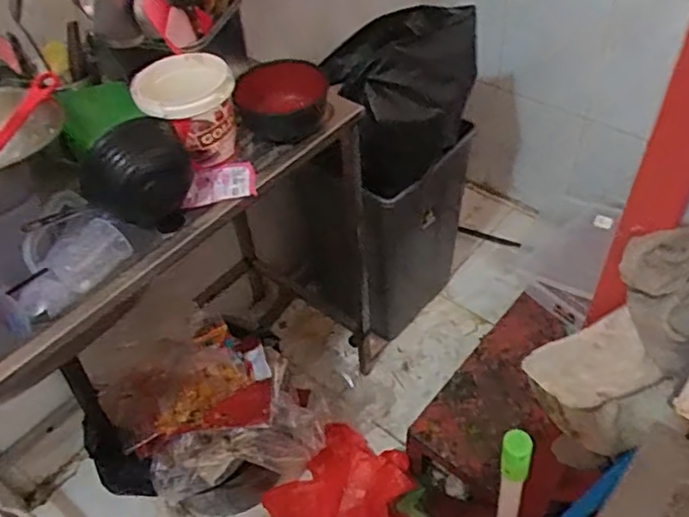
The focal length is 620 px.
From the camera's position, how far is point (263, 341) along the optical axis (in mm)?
1145

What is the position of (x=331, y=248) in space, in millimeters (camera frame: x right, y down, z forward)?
(-32, -24, 1519)

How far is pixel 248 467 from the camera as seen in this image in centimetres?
108.1

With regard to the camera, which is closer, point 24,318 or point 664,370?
point 664,370

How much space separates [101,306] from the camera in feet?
2.401

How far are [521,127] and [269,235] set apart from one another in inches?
27.34

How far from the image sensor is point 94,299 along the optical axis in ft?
2.389

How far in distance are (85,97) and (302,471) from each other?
2.821 feet

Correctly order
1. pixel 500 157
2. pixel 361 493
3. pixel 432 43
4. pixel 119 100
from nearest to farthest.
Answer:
pixel 119 100
pixel 432 43
pixel 361 493
pixel 500 157

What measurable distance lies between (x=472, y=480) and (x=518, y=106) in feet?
2.909

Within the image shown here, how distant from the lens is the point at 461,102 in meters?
1.170

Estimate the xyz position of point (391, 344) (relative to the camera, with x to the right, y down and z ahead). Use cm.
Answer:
(11.4, 21.1, 152.2)

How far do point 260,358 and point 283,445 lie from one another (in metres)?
0.167

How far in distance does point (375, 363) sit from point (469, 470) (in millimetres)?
391

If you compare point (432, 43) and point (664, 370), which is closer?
point (664, 370)

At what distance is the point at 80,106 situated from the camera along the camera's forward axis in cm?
86.7

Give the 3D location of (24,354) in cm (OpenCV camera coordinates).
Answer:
(-35.7, 10.7, 69.4)

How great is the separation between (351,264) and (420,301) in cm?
19.9

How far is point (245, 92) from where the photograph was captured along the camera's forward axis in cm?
87.0

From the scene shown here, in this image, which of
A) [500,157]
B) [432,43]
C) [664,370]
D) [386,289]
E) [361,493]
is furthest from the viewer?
[500,157]

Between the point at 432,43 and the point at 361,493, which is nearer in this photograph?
the point at 432,43

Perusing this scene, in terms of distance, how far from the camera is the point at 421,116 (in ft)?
3.847

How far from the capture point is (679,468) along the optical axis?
514mm
